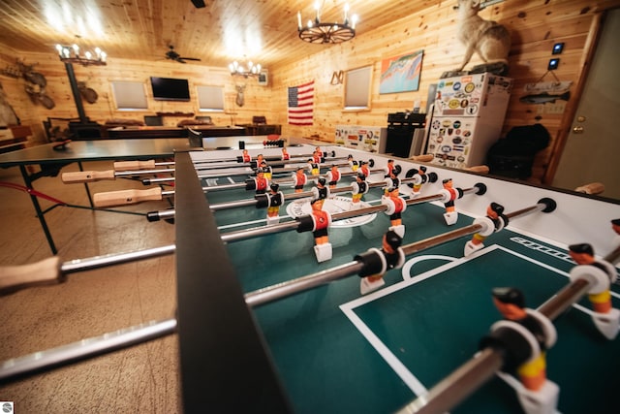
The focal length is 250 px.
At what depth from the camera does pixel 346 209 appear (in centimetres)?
124

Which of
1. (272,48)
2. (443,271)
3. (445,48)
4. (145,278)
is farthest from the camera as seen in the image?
(272,48)

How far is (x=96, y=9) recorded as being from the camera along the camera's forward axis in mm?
4227

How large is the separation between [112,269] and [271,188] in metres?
2.04

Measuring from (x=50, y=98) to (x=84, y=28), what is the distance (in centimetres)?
382

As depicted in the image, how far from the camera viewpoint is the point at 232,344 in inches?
11.6

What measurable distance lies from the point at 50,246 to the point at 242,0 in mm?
4112

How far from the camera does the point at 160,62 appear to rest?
8.22 m

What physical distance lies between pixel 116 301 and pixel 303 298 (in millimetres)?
1850

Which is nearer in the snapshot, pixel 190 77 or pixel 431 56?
pixel 431 56

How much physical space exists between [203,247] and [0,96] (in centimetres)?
926

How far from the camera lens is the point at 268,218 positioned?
0.98 m

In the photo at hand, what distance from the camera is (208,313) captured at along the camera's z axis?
33cm

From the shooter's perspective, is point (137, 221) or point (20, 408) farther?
point (137, 221)

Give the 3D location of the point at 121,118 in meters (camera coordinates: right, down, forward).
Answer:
(-6.27, -2.94, 8.17)

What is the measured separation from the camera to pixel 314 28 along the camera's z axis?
116 inches

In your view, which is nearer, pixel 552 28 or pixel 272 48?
pixel 552 28

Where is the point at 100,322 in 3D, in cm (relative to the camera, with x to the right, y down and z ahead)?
(-134, 73, 156)

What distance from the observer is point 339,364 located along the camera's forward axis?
0.43 m

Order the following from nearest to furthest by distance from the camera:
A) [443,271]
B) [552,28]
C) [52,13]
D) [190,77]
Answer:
[443,271] → [552,28] → [52,13] → [190,77]

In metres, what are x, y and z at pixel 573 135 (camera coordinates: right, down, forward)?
(2.93, -0.80, 2.74)

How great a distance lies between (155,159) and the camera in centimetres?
236

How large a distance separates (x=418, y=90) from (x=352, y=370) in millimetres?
4608
